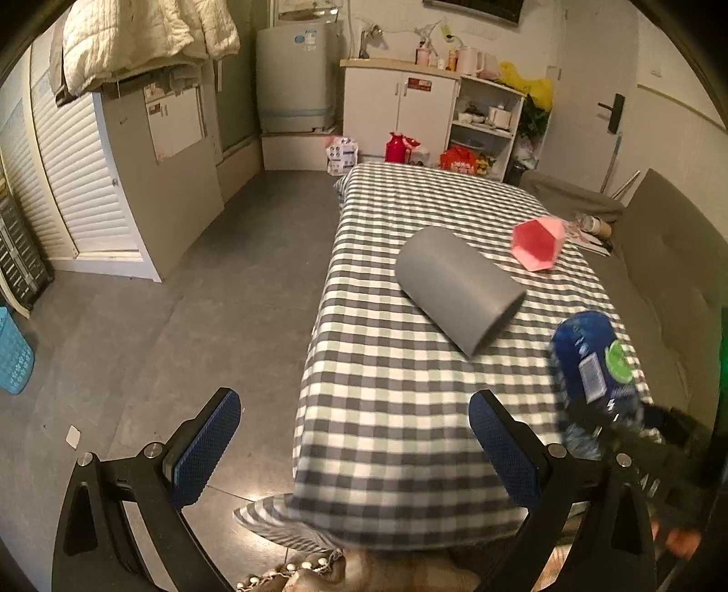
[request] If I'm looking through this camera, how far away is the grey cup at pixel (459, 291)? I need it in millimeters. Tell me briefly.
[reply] Roughly 191 mm from the viewpoint.
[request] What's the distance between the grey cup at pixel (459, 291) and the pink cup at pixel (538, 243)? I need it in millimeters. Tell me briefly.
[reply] That's roughly 192 mm.
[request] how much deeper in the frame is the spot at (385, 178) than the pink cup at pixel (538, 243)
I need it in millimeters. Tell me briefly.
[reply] Close to 167 mm.
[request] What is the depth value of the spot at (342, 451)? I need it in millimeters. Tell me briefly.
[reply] The depth is 168 mm.
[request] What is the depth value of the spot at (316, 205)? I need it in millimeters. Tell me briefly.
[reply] Roughly 1399 mm.
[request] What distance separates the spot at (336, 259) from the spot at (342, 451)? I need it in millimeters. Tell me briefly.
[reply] approx 193 mm
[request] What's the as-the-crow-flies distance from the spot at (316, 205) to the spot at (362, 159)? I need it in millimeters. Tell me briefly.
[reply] Around 648 mm.
